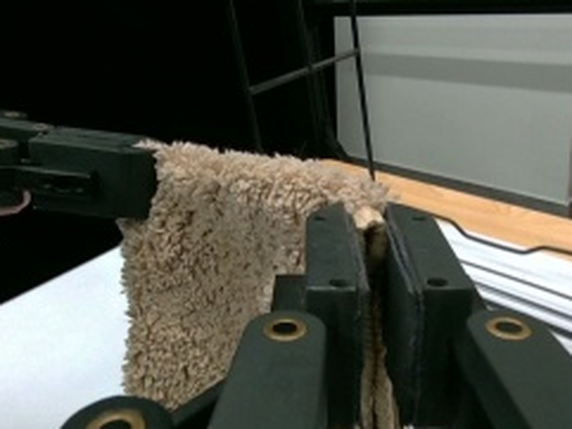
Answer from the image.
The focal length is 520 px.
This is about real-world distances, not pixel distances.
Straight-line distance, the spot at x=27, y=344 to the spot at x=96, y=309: 61 mm.
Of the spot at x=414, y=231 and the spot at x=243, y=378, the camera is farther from the spot at x=414, y=231.
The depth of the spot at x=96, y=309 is 484 mm.
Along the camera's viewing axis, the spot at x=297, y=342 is 68 mm out.
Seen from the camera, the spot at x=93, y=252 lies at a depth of 1664 mm.
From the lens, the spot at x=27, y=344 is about 455 mm away.
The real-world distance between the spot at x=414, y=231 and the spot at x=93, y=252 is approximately 1694 mm.
